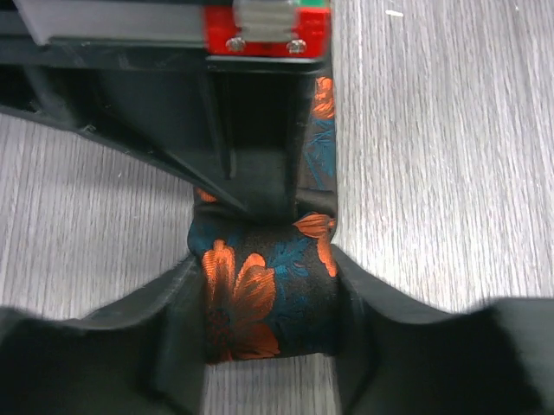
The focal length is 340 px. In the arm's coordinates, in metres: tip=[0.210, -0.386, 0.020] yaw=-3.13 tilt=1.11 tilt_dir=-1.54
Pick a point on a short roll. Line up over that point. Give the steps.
Short roll: pixel (247, 303)
Spot straight below the gripper: (270, 250)
Error right in the picture ≈ -0.006 m
Error up in the picture ≈ -0.020 m
Picture right, in the arm's axes = (cos(yaw), sin(yaw)) = (cos(-3.13), sin(-3.13)) = (-1.000, -0.012)
Picture up, in the arm's axes = (-sin(yaw), cos(yaw)) = (0.012, -1.000)
Move = error right × picture right + error up × picture up = -0.006 × (-1.000, -0.012) + (-0.020) × (0.012, -1.000) = (0.006, 0.020) m
Goal = tip + move = (0.210, -0.386) + (0.006, 0.020) = (0.216, -0.366) m
Distance to move = √(0.006² + 0.020²) = 0.021 m
Lined up before the move (within 0.02 m)? 0.021 ≥ 0.02, so no
